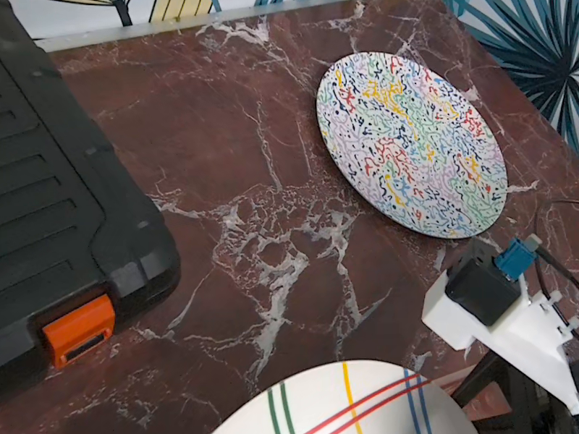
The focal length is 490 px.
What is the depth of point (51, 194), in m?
0.290
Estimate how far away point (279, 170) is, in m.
0.476
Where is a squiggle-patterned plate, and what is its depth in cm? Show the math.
Location: (410, 140)
Edges: (332, 65), (491, 223)
Size in the image = √((491 - 332)² + (223 - 65)²) = 224 px
Actual size ≈ 25.2 cm
Depth = focal length · actual size / size in the image = 490 · 25.2 / 224 = 55.1 cm
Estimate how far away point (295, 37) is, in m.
0.587
